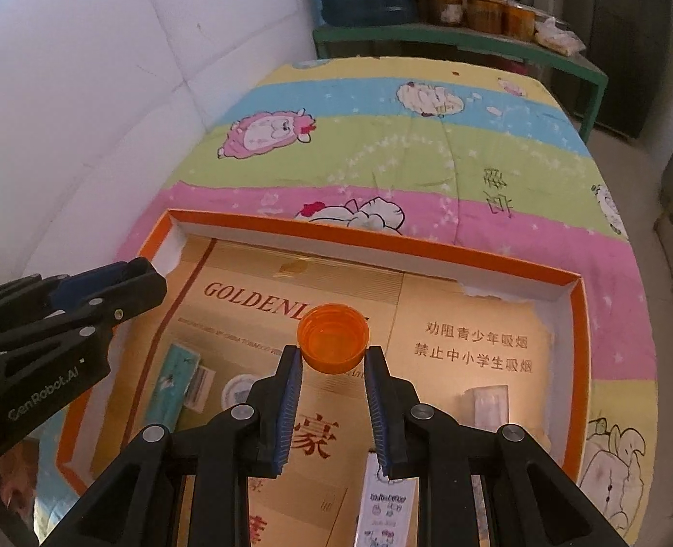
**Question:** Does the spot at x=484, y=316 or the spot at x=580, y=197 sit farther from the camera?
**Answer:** the spot at x=580, y=197

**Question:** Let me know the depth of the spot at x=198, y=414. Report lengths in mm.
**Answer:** 151 mm

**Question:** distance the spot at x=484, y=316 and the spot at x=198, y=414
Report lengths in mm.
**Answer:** 181 mm

